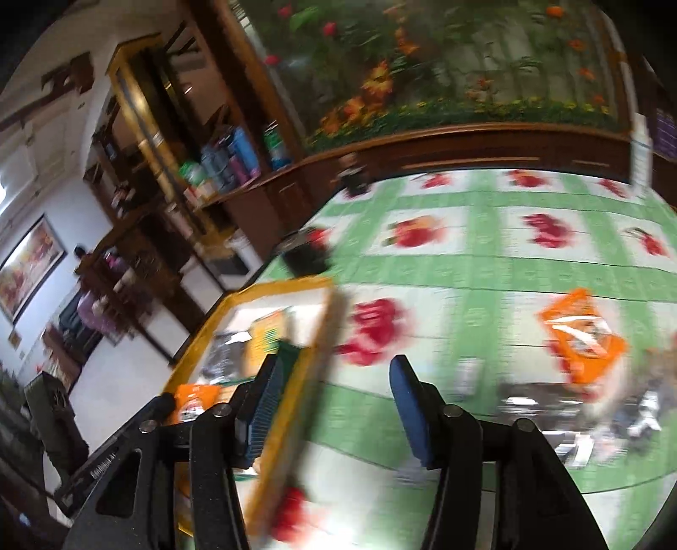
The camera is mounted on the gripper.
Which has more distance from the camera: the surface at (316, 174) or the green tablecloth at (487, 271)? That would be the surface at (316, 174).
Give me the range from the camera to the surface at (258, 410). Around 8.1 centimeters.
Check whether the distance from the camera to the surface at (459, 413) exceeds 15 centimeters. Nope
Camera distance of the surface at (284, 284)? Around 31.7 centimeters.
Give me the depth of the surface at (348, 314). It's 30.2 centimeters away.
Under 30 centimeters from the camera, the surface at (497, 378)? Yep
